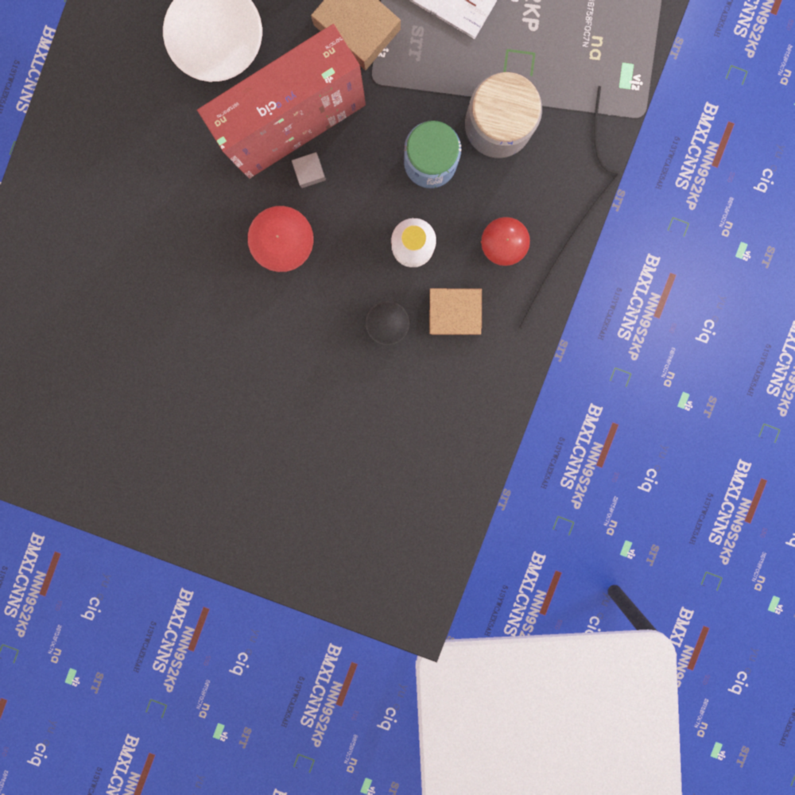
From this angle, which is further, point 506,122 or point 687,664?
point 687,664

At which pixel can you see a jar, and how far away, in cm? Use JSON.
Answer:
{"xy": [432, 154], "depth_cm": 160.7}

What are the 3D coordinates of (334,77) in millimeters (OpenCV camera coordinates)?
(-71, -357, 1482)

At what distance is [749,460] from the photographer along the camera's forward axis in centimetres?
268.5

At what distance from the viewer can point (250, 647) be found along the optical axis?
270.5cm

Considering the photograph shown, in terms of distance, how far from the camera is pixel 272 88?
1483mm

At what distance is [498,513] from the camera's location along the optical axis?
8.829 feet

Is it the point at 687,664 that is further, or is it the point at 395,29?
the point at 687,664

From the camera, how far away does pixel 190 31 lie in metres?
1.735

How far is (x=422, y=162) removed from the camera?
5.273 ft

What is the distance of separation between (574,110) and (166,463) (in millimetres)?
712

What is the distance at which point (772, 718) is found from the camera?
2.710 m

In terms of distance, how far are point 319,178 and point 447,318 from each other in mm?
245

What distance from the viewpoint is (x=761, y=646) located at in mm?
2703

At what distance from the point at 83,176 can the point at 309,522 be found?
546mm

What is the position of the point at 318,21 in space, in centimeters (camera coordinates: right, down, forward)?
(-10.0, -47.6, 168.1)

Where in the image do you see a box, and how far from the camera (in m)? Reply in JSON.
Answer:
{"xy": [455, 311], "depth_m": 1.731}

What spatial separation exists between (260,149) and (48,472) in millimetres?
525
